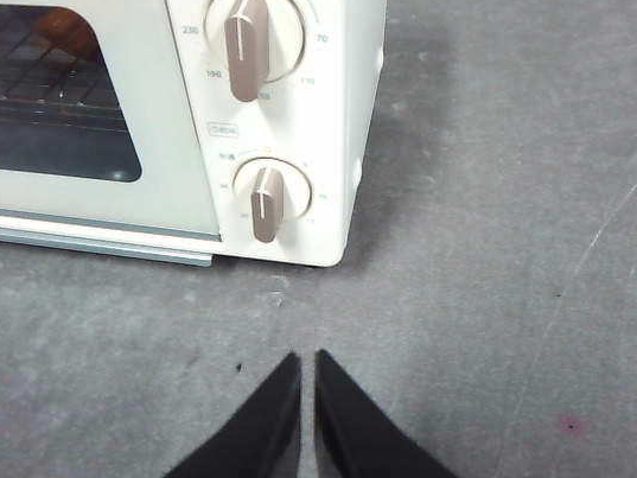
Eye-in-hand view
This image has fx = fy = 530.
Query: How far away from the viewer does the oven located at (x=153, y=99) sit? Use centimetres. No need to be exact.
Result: 22 centimetres.
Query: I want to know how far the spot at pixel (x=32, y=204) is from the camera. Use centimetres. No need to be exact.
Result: 30 centimetres.
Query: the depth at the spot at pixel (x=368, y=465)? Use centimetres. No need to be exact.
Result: The camera is 7 centimetres from the spot at pixel (x=368, y=465).
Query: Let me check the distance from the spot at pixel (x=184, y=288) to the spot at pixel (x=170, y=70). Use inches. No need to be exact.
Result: I get 5 inches.
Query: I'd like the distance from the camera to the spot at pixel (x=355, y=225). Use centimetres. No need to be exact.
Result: Looks like 34 centimetres.
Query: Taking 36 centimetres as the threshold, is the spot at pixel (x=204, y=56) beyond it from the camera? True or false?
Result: False
